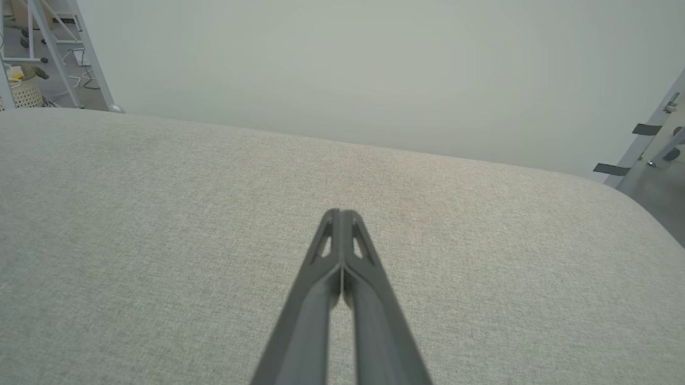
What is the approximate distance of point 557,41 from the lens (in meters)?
0.51

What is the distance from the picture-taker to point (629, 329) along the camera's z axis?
9.78 inches

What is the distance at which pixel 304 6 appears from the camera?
542mm

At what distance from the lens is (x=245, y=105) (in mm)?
691

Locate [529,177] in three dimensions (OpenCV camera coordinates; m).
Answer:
(0.262, -0.022, 0.432)

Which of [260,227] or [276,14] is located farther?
[276,14]

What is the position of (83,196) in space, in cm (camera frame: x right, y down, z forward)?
(-27.3, 0.5, 30.2)

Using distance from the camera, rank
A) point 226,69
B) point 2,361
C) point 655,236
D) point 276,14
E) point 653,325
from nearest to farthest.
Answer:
point 2,361 → point 653,325 → point 655,236 → point 276,14 → point 226,69

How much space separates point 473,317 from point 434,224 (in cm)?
10.4

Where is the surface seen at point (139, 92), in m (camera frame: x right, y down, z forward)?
(-0.506, -0.250, 0.724)

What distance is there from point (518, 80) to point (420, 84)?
6.84 inches

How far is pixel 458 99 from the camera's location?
1.961 ft

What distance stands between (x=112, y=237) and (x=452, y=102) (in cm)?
58.7

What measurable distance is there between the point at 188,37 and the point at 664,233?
0.85 m

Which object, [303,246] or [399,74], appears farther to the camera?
[399,74]

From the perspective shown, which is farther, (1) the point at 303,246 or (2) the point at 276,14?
(2) the point at 276,14

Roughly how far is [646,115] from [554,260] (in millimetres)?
482

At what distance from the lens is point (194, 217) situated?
29.3 centimetres

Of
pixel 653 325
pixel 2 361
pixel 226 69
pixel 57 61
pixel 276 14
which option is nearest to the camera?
pixel 2 361

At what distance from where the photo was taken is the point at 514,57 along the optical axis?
535mm

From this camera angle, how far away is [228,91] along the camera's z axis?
677mm

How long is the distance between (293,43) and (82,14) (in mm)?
494

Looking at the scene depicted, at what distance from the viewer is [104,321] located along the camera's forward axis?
211mm
